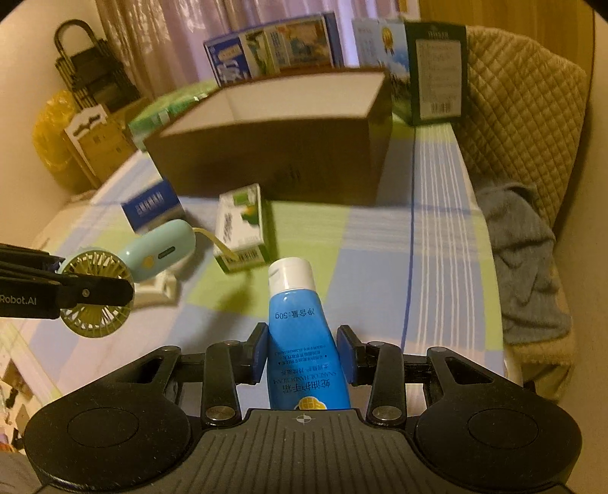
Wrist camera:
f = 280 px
### Locate a brown box and estimate the distance from the camera (inches).
274,160, 13 inches

### What's the distance to the blue hand cream tube seen at 300,327 from the camera position? No need to be exact.
5 inches

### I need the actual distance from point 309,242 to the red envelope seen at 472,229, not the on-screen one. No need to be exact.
I can't answer that: there isn't a red envelope in the photo.

